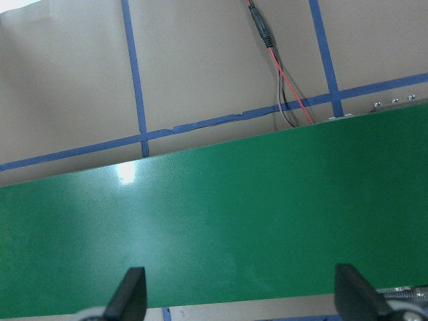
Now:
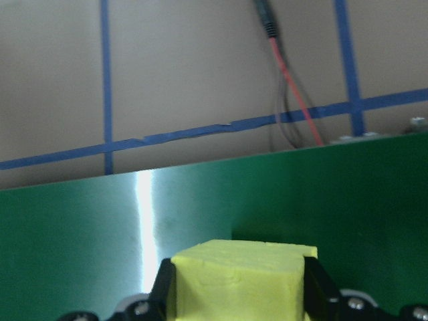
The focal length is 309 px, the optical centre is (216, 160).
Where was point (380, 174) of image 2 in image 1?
[355, 141]
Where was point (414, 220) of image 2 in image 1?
[378, 168]
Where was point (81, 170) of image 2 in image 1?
[121, 156]
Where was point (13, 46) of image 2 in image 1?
[47, 56]
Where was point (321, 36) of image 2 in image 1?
[307, 45]
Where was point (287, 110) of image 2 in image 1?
[285, 101]
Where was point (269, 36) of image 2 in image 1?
[267, 46]
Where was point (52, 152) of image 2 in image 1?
[93, 144]
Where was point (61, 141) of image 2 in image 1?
[101, 134]
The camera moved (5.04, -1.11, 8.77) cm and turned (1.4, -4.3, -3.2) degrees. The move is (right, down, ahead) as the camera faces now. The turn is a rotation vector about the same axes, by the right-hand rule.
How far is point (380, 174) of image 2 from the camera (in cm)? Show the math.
In image 1: (355, 141)
Lens distortion: small
Corrected for the turn = (355, 141) rotated by (-1.4, 4.3, 3.2) degrees = (384, 157)
Shift in y = 157 - 174 = -17 px
Pixels from centre = 157 - 160 = -3 px
Depth = (focal length * move down - pixels from centre * move ahead) / shift = (309 * (-1.11) - (-3) * 8.77) / (-17) = (-342.99 - (-26.31)) / (-17) = -316.68 / (-17) = 18.6 cm
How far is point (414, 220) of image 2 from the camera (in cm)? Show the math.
In image 1: (378, 168)
Lens distortion: small
Corrected for the turn = (378, 168) rotated by (-1.4, 4.3, 3.2) degrees = (408, 186)
Shift in y = 186 - 220 = -34 px
Pixels from centre = 186 - 160 = 26 px
Depth = (focal length * move down - pixels from centre * move ahead) / shift = (309 * (-1.11) - 26 * 8.77) / (-34) = (-342.99 - 228.02) / (-34) = -571.01 / (-34) = 16.8 cm
